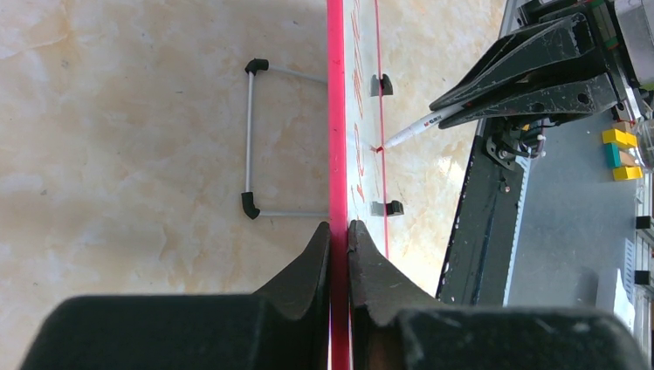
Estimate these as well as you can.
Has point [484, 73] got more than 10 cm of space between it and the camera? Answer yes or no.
Yes
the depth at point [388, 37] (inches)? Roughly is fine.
About 19 in
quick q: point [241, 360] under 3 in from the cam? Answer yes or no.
Yes
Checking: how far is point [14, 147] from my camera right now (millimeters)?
About 274 mm
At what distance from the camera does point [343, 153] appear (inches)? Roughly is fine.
About 5 in
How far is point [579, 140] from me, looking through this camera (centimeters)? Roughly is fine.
About 72 cm
